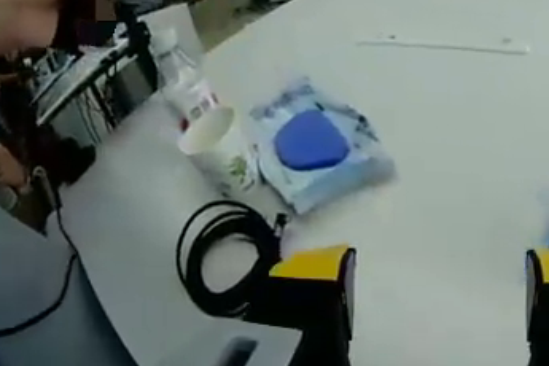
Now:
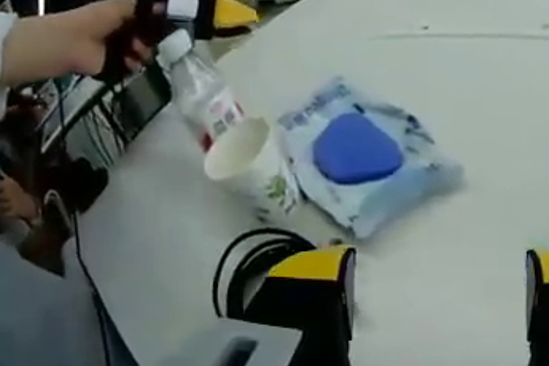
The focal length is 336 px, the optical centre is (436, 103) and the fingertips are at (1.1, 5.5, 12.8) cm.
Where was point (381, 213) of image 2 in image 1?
[320, 195]
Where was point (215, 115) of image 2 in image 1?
[193, 102]
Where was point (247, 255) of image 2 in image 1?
[208, 224]
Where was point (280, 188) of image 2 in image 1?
[241, 168]
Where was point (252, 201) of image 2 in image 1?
[218, 177]
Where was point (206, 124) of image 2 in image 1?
[184, 110]
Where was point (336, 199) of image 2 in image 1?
[288, 182]
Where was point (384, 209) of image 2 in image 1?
[324, 192]
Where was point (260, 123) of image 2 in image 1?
[229, 110]
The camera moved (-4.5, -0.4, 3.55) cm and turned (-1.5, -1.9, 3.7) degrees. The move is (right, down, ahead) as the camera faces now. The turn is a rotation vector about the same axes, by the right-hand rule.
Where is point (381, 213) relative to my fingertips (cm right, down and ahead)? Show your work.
In image 1: (320, 195)
Lens distortion: too large to triangulate
Depth ≈ 25.4 cm
Right of the camera ≈ -4.4 cm
Down from the camera ≈ 8.8 cm
From the fingertips = (right, down, depth) - fingertips = (-4.4, 8.8, 25.4) - (1.1, 5.5, 12.8) = (-5.5, 3.3, 12.6) cm
Between the fingers? no
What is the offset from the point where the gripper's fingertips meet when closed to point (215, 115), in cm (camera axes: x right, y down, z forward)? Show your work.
In image 1: (193, 102)
Lens distortion: too large to triangulate
Depth ≈ 25.3 cm
Right of the camera ≈ -19.7 cm
Down from the camera ≈ 1.1 cm
From the fingertips = (right, down, depth) - fingertips = (-19.7, 1.1, 25.3) - (1.1, 5.5, 12.8) = (-20.8, -4.4, 12.5) cm
Between the fingers? no
